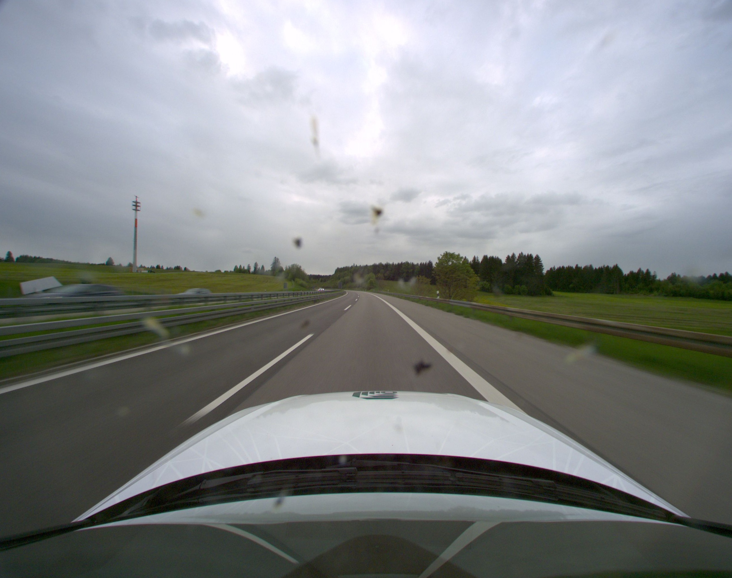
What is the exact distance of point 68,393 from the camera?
13.9ft

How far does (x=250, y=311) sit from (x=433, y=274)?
32780mm

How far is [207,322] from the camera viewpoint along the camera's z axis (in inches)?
430

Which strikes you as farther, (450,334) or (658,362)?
(450,334)

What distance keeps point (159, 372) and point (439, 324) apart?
896 centimetres

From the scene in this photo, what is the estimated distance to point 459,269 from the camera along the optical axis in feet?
134

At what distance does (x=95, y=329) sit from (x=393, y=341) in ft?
24.4

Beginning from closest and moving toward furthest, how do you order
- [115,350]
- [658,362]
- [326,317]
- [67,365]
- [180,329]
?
[658,362] < [67,365] < [115,350] < [180,329] < [326,317]

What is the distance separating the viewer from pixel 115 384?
15.0 ft

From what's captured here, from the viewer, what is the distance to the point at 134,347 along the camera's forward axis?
7.32 meters

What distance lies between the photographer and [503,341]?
7.64 metres

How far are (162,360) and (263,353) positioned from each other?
2.16m

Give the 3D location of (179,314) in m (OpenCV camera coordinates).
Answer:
(-7.50, 1.05, 10.73)

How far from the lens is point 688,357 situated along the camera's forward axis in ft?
15.5

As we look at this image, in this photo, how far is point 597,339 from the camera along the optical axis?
6.59 metres

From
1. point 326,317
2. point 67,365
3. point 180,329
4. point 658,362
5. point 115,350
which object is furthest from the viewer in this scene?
point 326,317

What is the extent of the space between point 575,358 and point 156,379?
8010mm

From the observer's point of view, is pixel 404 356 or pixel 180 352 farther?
pixel 180 352

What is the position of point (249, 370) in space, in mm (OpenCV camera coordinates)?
(-2317, 1560, 5218)

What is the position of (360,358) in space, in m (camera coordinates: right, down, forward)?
(-0.24, 1.52, 5.97)

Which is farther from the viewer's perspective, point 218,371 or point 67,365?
point 67,365

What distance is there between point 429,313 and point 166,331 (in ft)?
41.9

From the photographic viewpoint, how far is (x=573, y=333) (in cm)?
732
